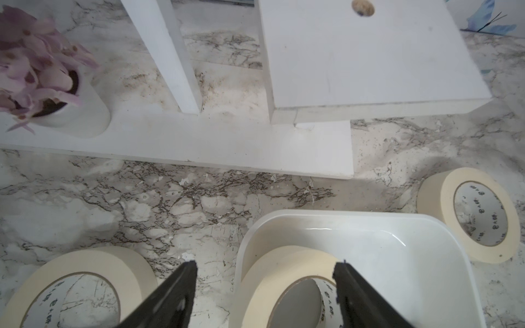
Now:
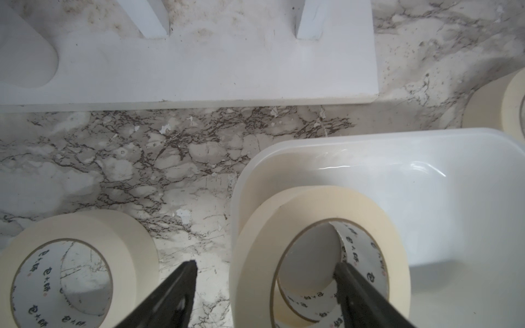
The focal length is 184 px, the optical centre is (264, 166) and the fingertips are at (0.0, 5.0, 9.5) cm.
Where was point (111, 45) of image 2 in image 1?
[155, 114]
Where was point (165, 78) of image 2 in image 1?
[192, 143]
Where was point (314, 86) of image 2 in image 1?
[306, 163]
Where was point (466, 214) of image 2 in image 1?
[423, 280]
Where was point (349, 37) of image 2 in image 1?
[333, 131]
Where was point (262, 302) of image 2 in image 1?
out of view
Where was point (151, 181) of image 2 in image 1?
[164, 224]
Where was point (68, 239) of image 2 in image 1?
[89, 272]
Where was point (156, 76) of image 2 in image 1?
[185, 141]
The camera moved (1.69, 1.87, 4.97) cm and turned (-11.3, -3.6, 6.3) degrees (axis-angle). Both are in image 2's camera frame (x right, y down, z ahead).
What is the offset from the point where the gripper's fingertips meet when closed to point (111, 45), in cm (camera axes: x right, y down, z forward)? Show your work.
Match in image 1: (155, 114)
Lens distortion: small
With the camera's turn undone = (155, 114) rotated by (11.3, 3.6, -6.3) degrees = (156, 87)
Shift in x = 156 - 111 = 45 px
Pixels from centre = 156 - 264 = -108 px
Depth = (focal length * move right - pixels from centre * move ahead) / shift = (184 * 1.69 - (-108) * 4.97) / 45 = (310.96 - (-536.76)) / 45 = 847.72 / 45 = 18.8 cm
Right of the camera ~ -15.7 cm
Down from the camera ~ -11.6 cm
Offset = (right, down, depth) - fingertips = (-15.7, -11.6, 18.8) - (0.0, 5.0, 9.5) = (-15.7, -16.6, 9.3) cm
Between the fingers? no
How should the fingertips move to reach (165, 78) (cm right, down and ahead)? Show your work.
Match in image 1: (192, 143)
Lens distortion: small, but non-square pixels can throw off triangulation
Depth by eye ~ 18.9 cm
Right of the camera ~ -10.2 cm
Down from the camera ~ -8.5 cm
Offset = (right, down, depth) - fingertips = (-10.2, -8.5, 18.9) - (0.0, 5.0, 9.5) = (-10.2, -13.5, 9.4) cm
Between the fingers? no
